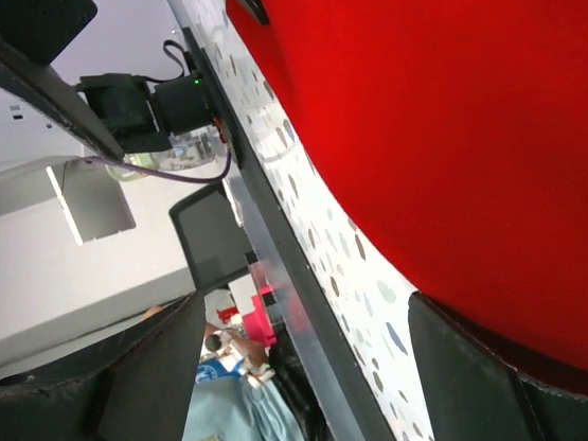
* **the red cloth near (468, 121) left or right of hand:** Right
